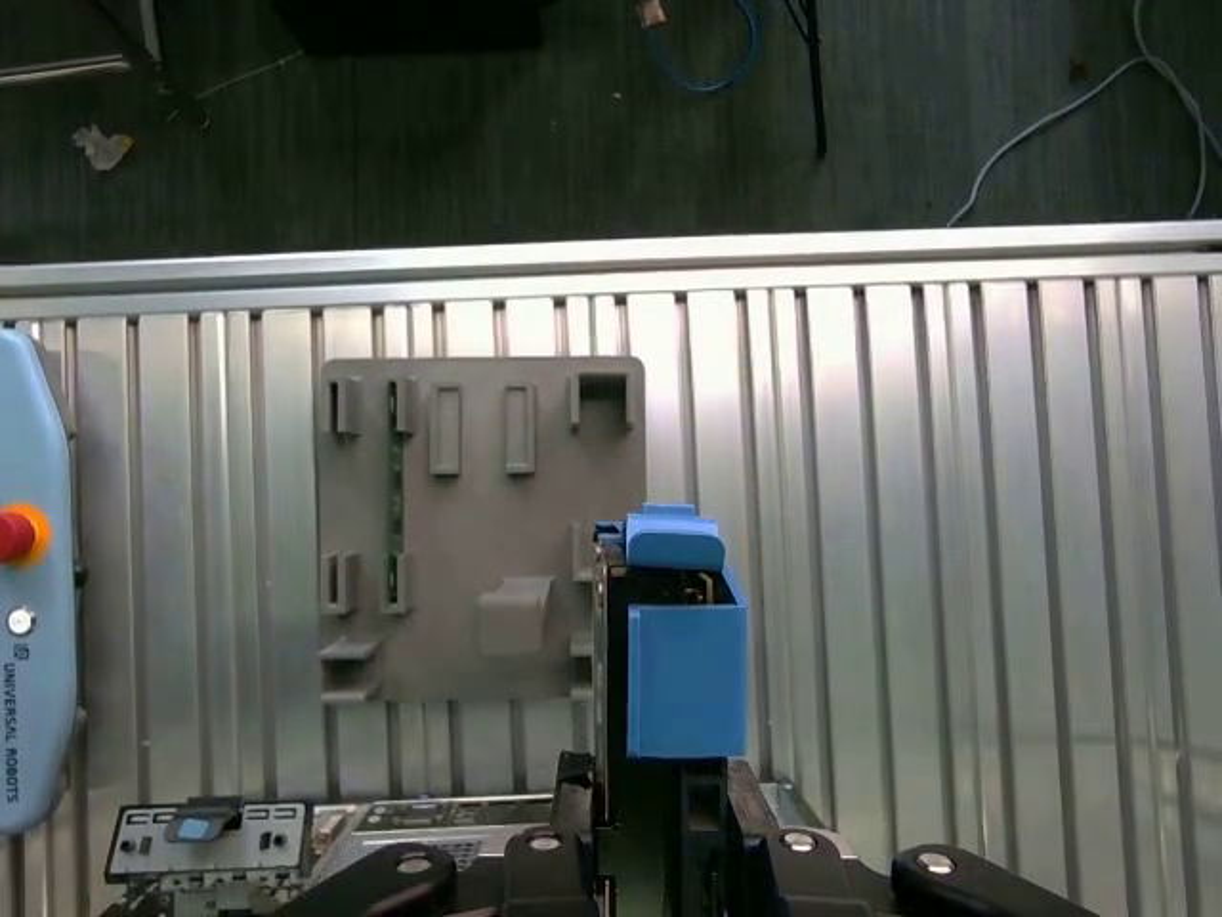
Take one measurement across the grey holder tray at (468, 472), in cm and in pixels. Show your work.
Physical span ≈ 21.4 cm
Edge pixels: (480, 360), (483, 698)
Span in the image = √((483 − 480)² + (698 − 360)²) = 338 px
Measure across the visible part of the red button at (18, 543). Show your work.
Physical span ≈ 2.7 cm
Edge pixels: (18, 512), (18, 560)
Span in the image = 560 − 512 = 48 px
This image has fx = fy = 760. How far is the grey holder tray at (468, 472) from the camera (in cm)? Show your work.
Distance = focal length × physical span / span in the image = 760 × 21.4 / 338 = 48.1 cm
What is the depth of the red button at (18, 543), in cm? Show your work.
Distance = focal length × physical span / span in the image = 760 × 2.7 / 48 = 42.8 cm
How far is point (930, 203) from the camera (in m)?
1.347
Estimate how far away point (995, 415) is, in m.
0.500
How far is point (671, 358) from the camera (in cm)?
49.5
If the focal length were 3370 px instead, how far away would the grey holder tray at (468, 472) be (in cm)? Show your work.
Distance = focal length × physical span / span in the image = 3370 × 21.4 / 338 = 213.4 cm
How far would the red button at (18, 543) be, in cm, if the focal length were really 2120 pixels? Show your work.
Distance = focal length × physical span / span in the image = 2120 × 2.7 / 48 = 119.2 cm
